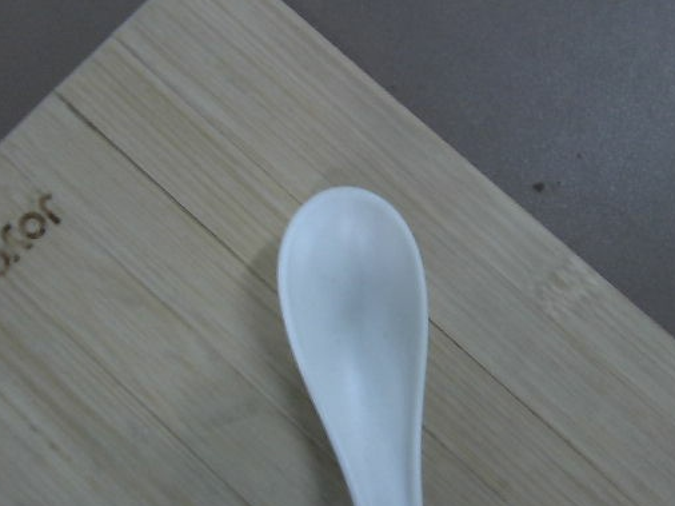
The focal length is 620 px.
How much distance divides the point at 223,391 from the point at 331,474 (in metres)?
0.036

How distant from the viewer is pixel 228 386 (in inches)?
6.46

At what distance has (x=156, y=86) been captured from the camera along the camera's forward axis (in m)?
0.173

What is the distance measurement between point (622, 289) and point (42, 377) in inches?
6.54

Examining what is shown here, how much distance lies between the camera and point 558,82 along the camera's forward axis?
0.192m

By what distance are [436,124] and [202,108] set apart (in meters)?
0.071

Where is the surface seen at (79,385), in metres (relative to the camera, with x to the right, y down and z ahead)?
(-0.067, 0.035, 0.164)

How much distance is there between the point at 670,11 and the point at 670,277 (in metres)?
0.087

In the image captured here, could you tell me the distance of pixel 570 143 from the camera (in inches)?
7.48

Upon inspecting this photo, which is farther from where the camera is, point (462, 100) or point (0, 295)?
point (462, 100)

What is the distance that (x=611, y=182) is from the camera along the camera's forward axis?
18.9cm

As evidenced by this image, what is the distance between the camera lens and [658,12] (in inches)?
7.72

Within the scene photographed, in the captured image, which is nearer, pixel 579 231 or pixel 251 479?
pixel 251 479

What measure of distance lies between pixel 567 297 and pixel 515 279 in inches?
0.60

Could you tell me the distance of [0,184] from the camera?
169mm

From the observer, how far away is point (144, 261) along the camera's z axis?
6.60 inches

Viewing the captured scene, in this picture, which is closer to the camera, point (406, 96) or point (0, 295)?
point (0, 295)

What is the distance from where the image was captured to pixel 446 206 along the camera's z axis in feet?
0.561

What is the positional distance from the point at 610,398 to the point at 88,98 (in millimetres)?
165

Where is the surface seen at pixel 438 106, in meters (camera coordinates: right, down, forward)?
(0.031, -0.046, 0.190)

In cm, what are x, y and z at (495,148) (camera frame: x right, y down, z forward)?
(4.9, -3.2, 18.9)
